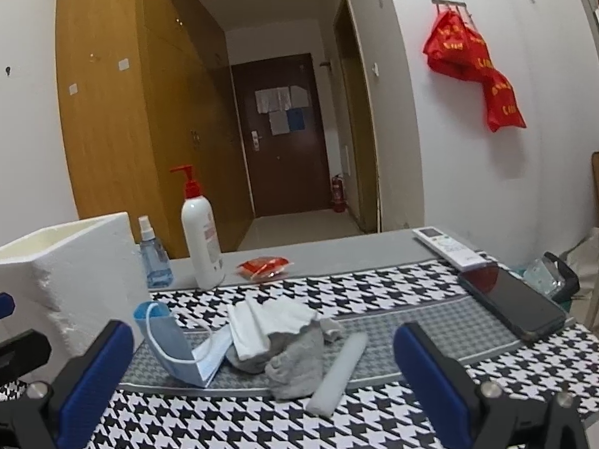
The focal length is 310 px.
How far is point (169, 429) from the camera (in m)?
0.221
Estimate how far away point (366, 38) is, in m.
1.599
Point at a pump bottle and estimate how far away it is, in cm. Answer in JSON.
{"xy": [202, 244], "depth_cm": 47.0}
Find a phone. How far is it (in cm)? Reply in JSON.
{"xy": [511, 305], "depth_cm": 26.4}
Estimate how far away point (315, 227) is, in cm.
328.3
